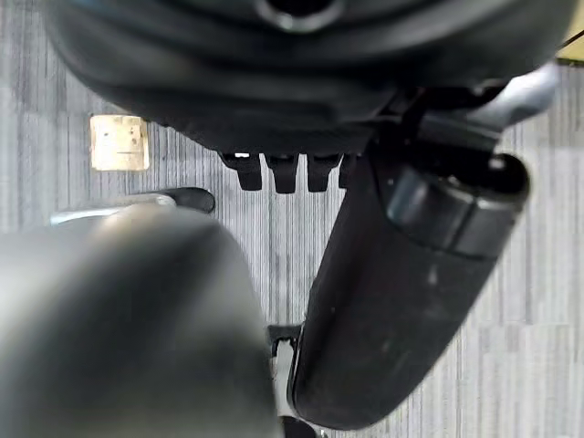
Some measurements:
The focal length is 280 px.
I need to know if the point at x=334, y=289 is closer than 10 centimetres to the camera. yes
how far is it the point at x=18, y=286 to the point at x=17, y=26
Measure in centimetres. 84.7 centimetres
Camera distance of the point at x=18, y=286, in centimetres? 8.3 centimetres
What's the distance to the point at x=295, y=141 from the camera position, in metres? 0.080 metres
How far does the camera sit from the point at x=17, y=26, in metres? 0.566 metres
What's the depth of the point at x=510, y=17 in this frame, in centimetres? 3.8 centimetres
